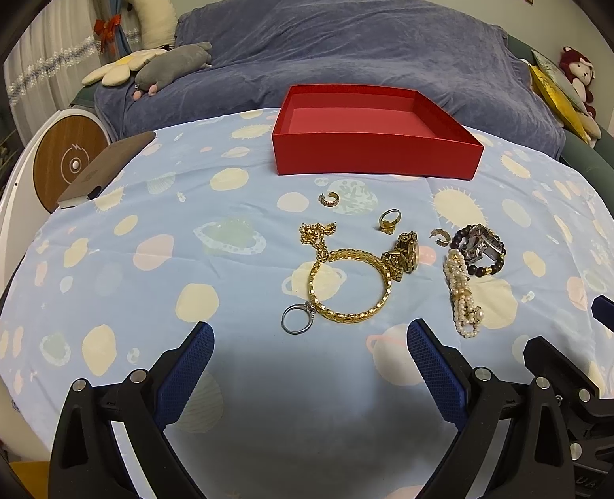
Query: Please tell me whether the gold watch seen at (405,253) or the blue-covered sofa seen at (349,50) is farther from the camera.
Result: the blue-covered sofa
Query: I'd like the distance from the camera to the desk seen at (151,236). No need to be exact.
Result: 21 centimeters
Query: Farther one, the open red box seen at (373,157) or the spot at pixel (146,312)?
Result: the open red box seen at (373,157)
Query: Where along the depth axis is the spot at pixel (186,271), counting from the camera? No need to be exact.
Result: 18 centimeters
Query: Need depth of the spot at pixel (109,171) from the camera. No need to be exact.
Result: 31 centimeters
